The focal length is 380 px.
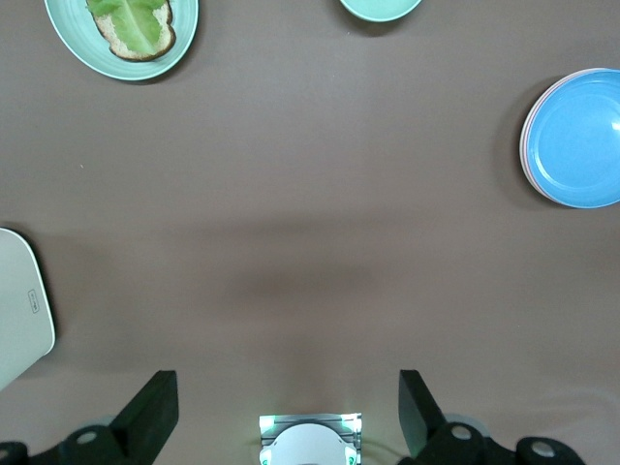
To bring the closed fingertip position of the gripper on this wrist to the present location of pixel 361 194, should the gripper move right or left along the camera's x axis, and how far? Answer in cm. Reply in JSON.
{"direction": "right", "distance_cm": 8.7}

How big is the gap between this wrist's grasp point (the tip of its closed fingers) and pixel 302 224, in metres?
0.446

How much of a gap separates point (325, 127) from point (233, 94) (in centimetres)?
14.3

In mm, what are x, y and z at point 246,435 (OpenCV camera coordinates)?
(-128, 382, 717)

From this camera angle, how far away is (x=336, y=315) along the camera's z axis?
2.127 ft

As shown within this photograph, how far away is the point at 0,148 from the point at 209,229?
0.329 metres

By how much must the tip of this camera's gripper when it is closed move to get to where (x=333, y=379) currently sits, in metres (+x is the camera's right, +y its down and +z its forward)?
(0.048, 0.198, 0.520)

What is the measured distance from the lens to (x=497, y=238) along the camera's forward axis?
24.33 inches

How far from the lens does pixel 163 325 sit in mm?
646

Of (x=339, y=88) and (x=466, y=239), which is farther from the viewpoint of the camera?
(x=466, y=239)

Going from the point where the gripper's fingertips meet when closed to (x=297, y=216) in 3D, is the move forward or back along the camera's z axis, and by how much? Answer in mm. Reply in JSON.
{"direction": "forward", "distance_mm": 435}

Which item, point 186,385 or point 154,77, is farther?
point 186,385

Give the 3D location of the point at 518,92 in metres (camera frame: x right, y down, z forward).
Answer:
(0.307, -0.216, 0.556)

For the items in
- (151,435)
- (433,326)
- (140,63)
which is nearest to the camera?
(151,435)

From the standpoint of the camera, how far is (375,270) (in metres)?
0.628

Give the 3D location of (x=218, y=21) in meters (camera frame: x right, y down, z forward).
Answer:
(-0.132, -0.300, 0.521)

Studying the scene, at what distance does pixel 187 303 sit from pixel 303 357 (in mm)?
225

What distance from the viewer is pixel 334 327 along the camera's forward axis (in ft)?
2.149

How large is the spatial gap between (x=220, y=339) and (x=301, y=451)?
9.73 inches

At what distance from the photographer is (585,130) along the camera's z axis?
56.6 cm

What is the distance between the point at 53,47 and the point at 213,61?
0.731 ft

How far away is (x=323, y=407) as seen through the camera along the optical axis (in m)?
0.702

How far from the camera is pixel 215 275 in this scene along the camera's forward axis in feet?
2.043

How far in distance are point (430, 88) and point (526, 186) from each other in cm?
22.2

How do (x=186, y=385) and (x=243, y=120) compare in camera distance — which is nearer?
(x=243, y=120)

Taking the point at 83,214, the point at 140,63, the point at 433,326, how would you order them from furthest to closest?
the point at 433,326, the point at 83,214, the point at 140,63

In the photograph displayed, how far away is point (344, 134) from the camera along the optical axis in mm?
567
